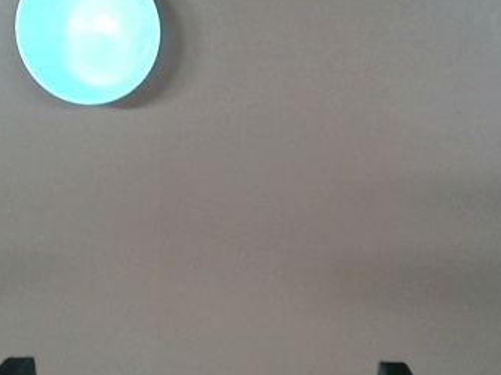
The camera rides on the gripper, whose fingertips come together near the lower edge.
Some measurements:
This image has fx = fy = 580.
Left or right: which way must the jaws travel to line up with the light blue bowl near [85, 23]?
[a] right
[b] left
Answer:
[b]
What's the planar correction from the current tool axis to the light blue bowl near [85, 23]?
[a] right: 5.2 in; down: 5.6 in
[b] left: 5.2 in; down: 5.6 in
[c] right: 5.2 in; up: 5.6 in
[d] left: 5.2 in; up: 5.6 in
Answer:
[d]
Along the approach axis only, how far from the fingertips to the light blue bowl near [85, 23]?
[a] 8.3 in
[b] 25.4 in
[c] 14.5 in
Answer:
[c]
